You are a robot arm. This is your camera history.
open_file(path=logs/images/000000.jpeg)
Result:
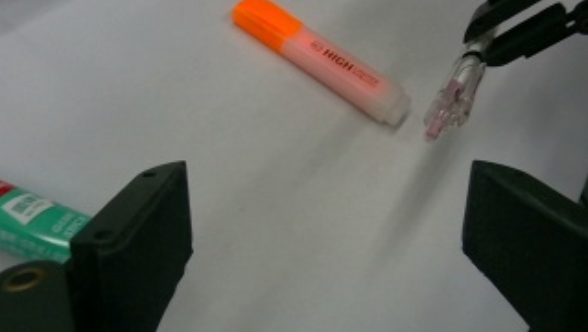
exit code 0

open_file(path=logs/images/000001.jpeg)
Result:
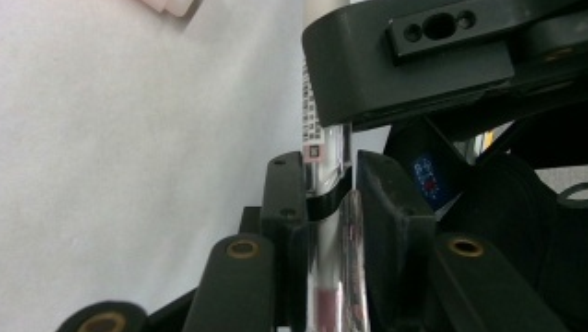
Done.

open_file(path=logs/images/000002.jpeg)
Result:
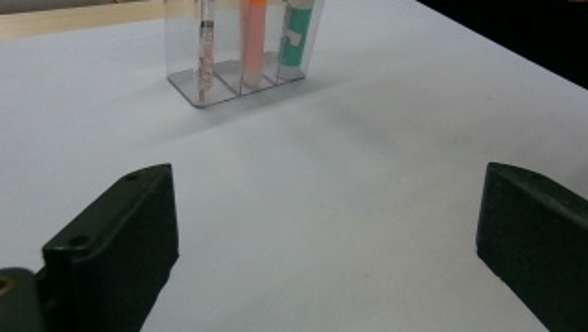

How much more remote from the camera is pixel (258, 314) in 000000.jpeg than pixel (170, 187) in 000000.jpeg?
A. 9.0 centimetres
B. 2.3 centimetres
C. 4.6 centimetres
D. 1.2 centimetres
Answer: A
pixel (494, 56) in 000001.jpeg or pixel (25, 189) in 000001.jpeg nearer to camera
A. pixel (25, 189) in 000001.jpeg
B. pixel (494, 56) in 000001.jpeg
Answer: B
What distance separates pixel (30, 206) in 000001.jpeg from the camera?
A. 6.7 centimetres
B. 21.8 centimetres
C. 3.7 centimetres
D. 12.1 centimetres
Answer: D
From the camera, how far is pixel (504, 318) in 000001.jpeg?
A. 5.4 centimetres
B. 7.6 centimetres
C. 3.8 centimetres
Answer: A
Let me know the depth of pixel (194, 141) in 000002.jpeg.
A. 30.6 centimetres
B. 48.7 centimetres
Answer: A
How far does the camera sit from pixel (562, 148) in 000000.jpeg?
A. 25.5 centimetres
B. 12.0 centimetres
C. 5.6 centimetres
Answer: A
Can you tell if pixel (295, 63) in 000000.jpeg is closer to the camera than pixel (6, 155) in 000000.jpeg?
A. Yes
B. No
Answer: B
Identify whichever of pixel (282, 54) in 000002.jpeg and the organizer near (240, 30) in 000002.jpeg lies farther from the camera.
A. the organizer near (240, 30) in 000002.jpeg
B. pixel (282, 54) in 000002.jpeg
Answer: B
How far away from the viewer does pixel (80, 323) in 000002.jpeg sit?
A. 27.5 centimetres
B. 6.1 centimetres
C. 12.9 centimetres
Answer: B
